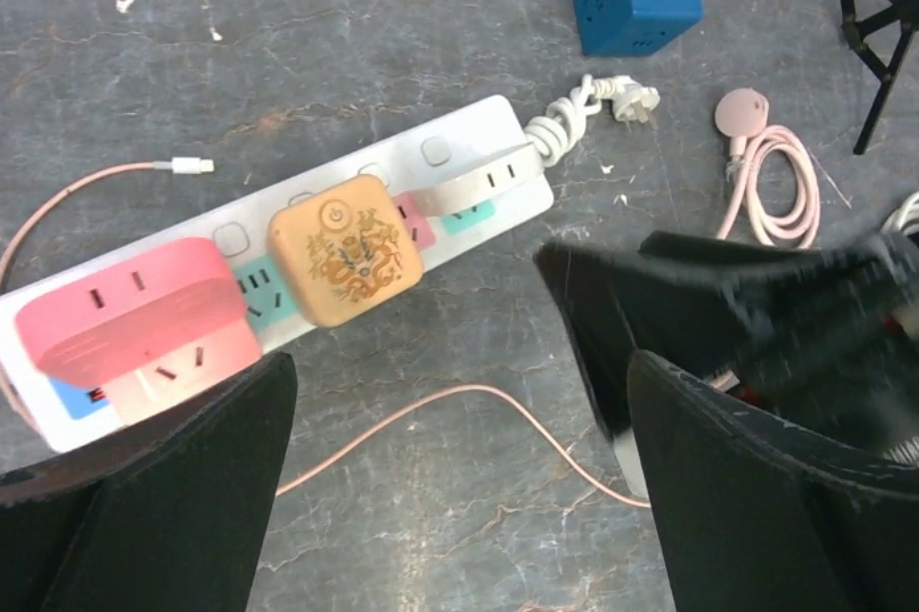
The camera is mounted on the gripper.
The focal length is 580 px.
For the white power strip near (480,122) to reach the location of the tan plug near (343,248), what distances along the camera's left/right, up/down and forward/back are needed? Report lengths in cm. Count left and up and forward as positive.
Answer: (6.3, -8.4, -9.3)
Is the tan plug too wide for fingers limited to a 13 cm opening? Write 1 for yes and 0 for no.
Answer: 0
